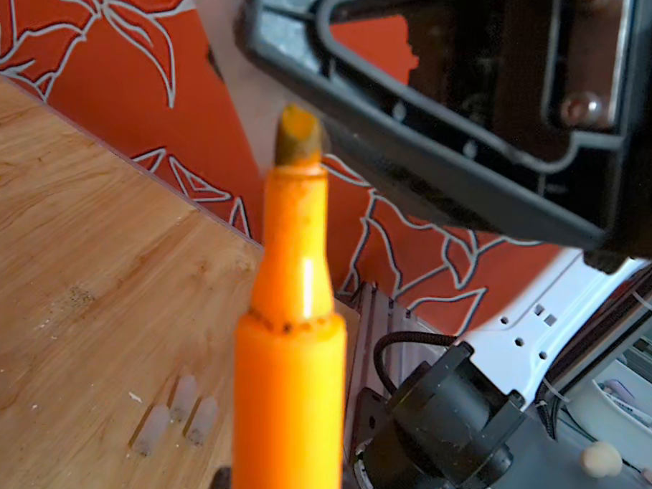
* **3D distance between the spot at pixel x=623, y=476 and the spot at pixel x=59, y=249:** 30.1 inches
* **the spot at pixel x=59, y=249 z distance from camera:** 17.6 inches
* **farther one between the spot at pixel x=156, y=75 and the spot at pixel x=645, y=384:** The spot at pixel x=645, y=384
* **camera-to-spot at pixel x=623, y=476 distance:** 28.3 inches
* **depth to the spot at pixel x=587, y=38:** 3.9 inches
* **camera depth of the spot at pixel x=342, y=115:** 3.5 inches
* **depth of the spot at pixel x=643, y=442:** 29.2 inches
* **Euclidean distance the spot at pixel x=342, y=115 to the spot at pixel x=156, y=75:** 25.8 inches
